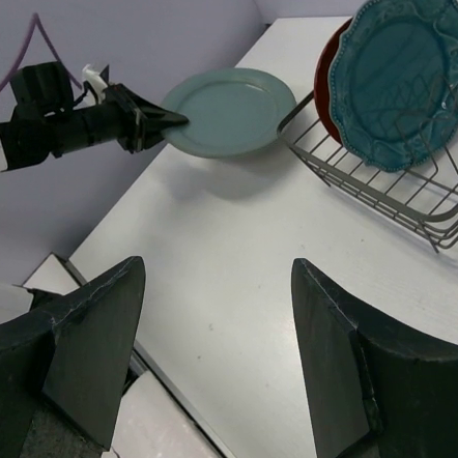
To hold on to the dark teal scalloped plate seen at (403, 69) with a single half-width crop, which side should I cut away, left or right?
Left.
If this picture were projected onto a translucent screen, which side would the dish rack seen at (437, 197) be on for someone watching from behind it: left or right?
Left.
If the dish rack seen at (437, 197) were dragged vertically to the bottom of the photo, would the bottom-right quarter contain it?
Yes.
